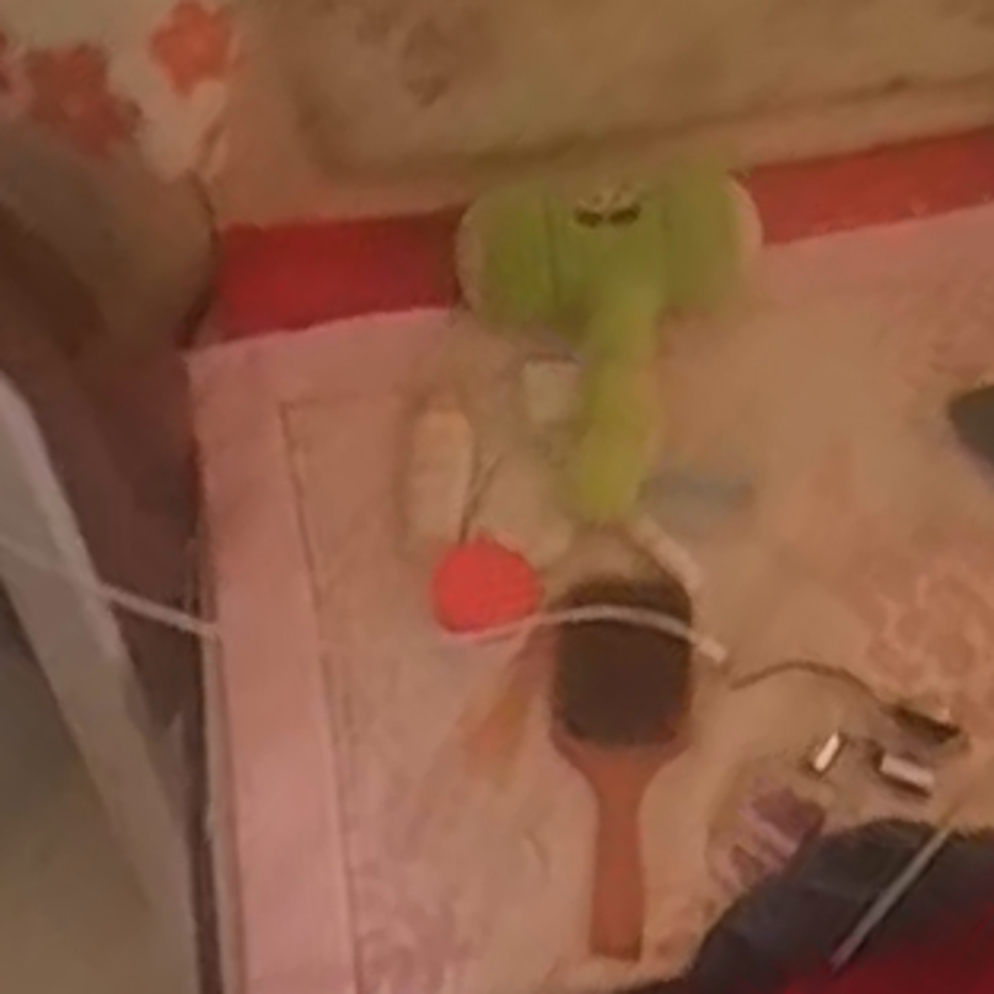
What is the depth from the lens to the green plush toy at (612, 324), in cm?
120.0
